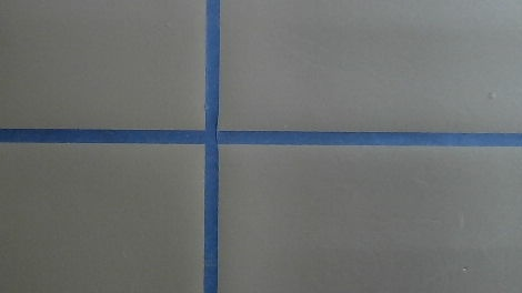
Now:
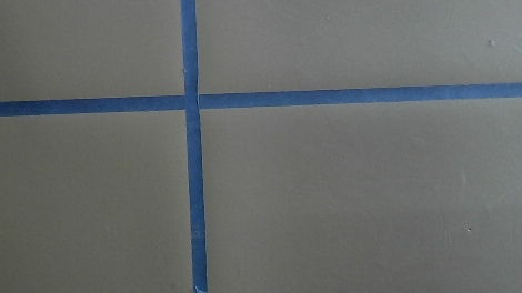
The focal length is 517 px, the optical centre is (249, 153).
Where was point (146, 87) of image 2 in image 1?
[168, 121]
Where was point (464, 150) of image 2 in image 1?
[464, 194]
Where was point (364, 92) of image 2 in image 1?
[373, 136]
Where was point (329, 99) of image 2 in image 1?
[340, 140]
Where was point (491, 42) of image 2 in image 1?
[492, 95]
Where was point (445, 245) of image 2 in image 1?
[443, 283]
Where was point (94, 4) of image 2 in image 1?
[123, 41]
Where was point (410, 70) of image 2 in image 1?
[416, 117]
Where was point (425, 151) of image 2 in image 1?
[428, 193]
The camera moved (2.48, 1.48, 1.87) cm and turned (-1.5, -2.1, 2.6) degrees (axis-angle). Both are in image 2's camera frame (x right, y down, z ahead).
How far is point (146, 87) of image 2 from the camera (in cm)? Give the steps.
In image 1: (168, 121)
Lens distortion: small
Corrected for the turn = (168, 121) rotated by (1.5, 2.1, -2.6) degrees = (186, 111)
Shift in x = 186 - 146 = 40 px
Pixels from centre = 186 - 249 = -63 px
Depth = (focal length × move right - pixels from centre × move ahead) / shift = (517 × 2.48 - (-63) × 1.87) / 40 = (1282.16 - (-117.81)) / 40 = 1399.97 / 40 = 35.0 cm
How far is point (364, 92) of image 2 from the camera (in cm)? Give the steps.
In image 1: (373, 136)
Lens distortion: small
Corrected for the turn = (373, 136) rotated by (1.5, 2.1, -2.6) degrees = (392, 116)
Shift in x = 392 - 364 = 28 px
Pixels from centre = 392 - 249 = 143 px
Depth = (focal length × move right - pixels from centre × move ahead) / shift = (517 × 2.48 - 143 × 1.87) / 28 = (1282.16 - 267.41) / 28 = 1014.75 / 28 = 36.2 cm
